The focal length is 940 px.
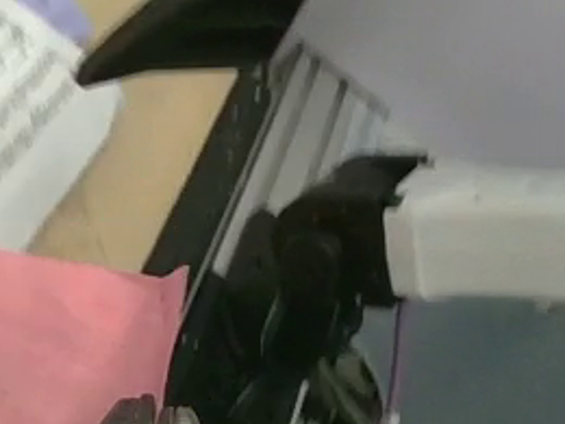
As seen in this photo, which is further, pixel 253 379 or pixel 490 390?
pixel 490 390

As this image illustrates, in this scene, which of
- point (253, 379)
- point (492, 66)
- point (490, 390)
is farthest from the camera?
point (492, 66)

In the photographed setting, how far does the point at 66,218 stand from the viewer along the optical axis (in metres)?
0.548

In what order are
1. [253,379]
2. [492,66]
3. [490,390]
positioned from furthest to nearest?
[492,66] > [490,390] > [253,379]

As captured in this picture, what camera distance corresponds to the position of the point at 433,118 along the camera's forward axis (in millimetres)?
809

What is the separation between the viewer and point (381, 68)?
0.788m

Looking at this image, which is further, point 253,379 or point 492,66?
point 492,66

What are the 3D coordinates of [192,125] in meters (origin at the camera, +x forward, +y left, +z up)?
(0.662, 0.065, 0.061)

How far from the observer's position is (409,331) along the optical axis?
0.686 meters

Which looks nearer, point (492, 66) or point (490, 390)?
point (490, 390)

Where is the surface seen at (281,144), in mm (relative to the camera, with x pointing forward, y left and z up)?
(717, 2, 50)

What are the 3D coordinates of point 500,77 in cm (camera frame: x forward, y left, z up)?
(76.8, -17.1, 10.6)

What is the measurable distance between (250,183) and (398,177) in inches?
7.71

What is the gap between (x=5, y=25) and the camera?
1.947 ft

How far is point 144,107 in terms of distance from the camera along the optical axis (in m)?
0.641

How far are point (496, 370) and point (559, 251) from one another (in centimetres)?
30.6

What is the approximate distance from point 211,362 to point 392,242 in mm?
141

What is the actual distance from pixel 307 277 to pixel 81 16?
10.38 inches

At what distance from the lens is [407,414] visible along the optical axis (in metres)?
0.637

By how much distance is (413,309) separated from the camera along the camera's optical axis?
70.0 centimetres

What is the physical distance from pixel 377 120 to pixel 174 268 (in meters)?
0.288

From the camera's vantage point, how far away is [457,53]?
763mm

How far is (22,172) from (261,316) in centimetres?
16.3
